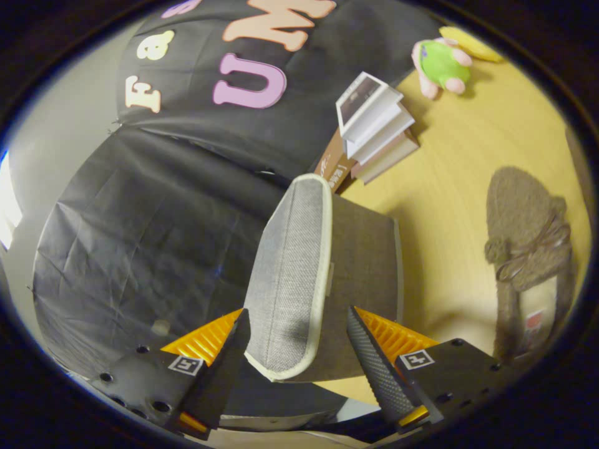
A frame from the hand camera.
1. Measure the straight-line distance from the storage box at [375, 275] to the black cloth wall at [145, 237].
They're about 88.4 cm apart.
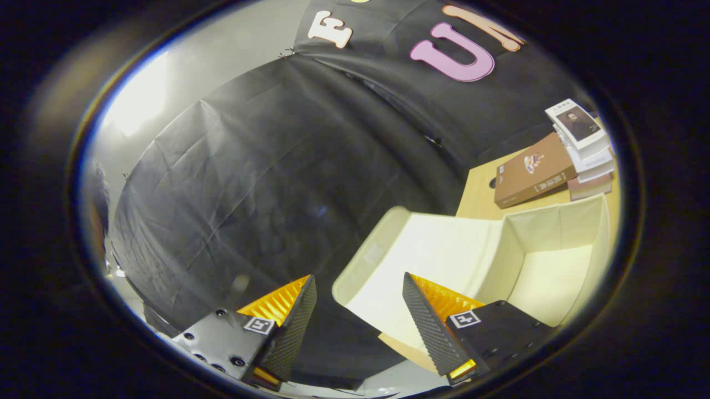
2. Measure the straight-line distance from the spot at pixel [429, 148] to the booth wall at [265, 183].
They're about 69.4 cm apart.
